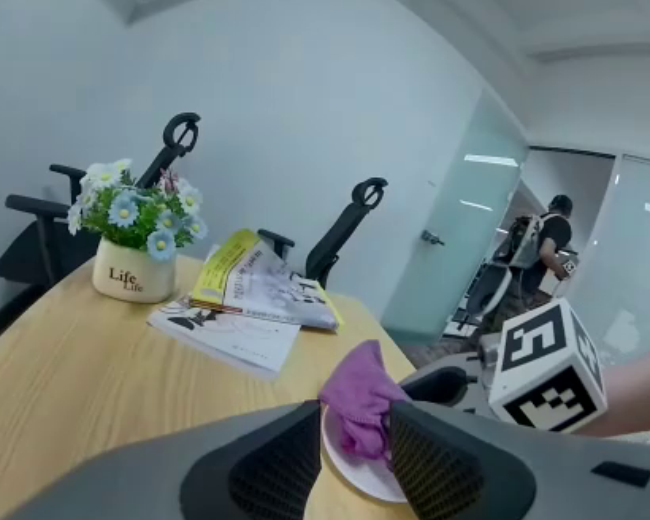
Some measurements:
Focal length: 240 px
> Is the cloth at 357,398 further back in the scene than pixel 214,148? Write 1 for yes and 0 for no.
0
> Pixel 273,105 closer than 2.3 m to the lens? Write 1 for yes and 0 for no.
1
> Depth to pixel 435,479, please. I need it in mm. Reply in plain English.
The range from the camera to pixel 435,479 is 62 mm.
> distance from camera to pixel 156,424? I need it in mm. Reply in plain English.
Relative to the camera, pixel 156,424 sits at a depth of 165 mm.
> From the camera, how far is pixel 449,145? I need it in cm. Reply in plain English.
The z-distance from the camera to pixel 449,145 is 166.4 cm.
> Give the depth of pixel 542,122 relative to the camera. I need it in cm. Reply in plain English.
In this image, the depth of pixel 542,122 is roughly 171.5 cm.
